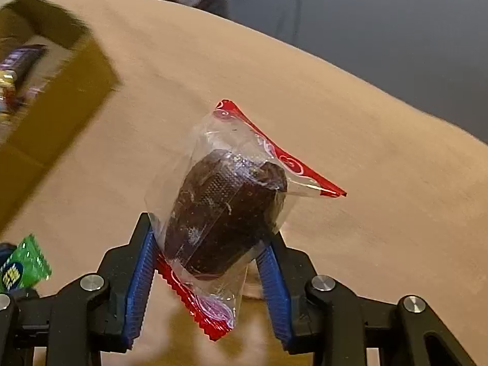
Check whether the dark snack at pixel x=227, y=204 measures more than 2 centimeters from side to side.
yes
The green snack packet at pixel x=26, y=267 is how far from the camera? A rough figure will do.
About 12 centimeters.
